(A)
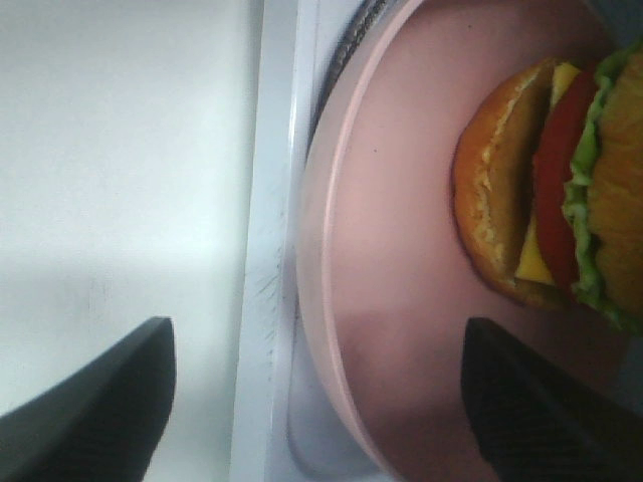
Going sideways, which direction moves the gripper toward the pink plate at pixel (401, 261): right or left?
Right.
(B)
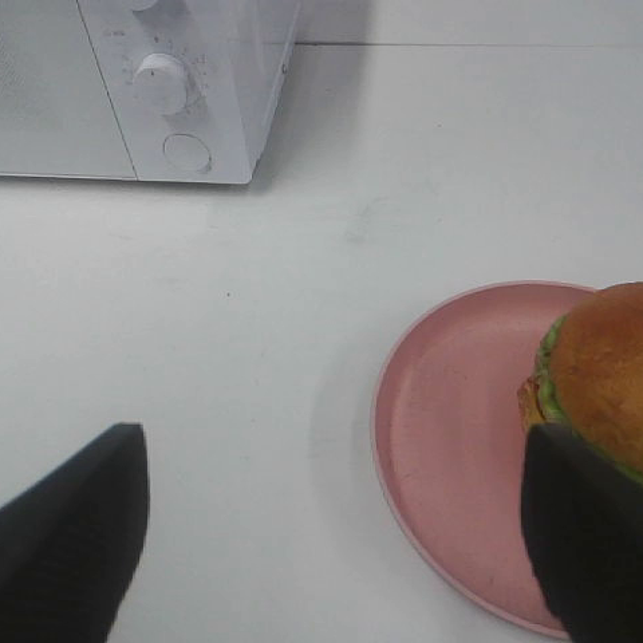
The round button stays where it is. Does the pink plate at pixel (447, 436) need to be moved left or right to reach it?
Left.
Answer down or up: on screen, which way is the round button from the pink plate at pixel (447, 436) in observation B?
Up.
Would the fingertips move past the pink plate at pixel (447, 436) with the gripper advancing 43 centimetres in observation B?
Yes.
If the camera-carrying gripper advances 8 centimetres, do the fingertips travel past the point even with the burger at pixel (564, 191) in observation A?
Yes.
